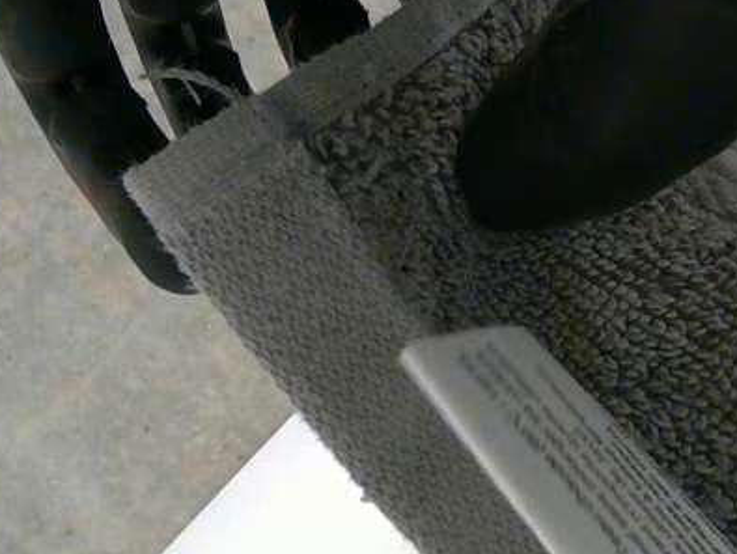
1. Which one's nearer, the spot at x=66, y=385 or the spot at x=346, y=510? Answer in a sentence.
That would be the spot at x=346, y=510.
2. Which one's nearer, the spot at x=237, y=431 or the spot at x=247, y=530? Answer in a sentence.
That would be the spot at x=247, y=530.
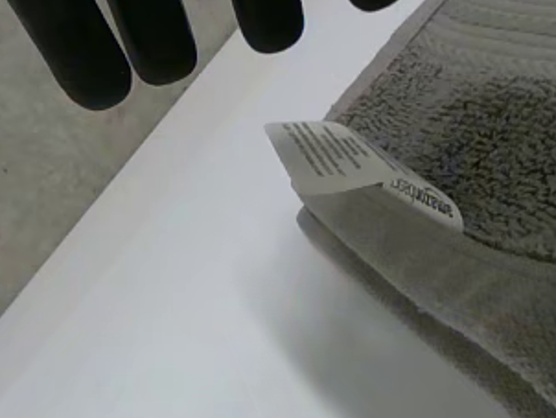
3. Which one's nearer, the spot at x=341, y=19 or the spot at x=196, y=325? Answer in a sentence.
That would be the spot at x=196, y=325.
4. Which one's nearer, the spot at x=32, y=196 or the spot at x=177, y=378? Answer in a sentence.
That would be the spot at x=177, y=378.
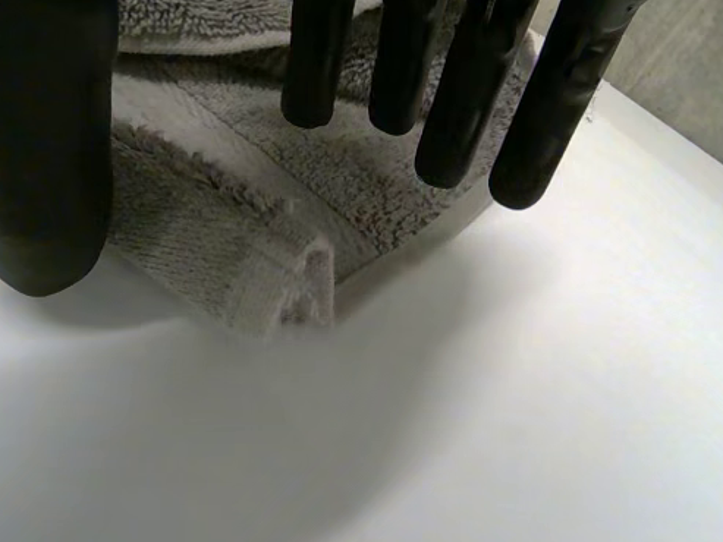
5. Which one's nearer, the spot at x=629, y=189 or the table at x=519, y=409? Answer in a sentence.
That would be the table at x=519, y=409.
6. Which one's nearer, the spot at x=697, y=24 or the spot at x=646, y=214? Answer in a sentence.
That would be the spot at x=646, y=214.
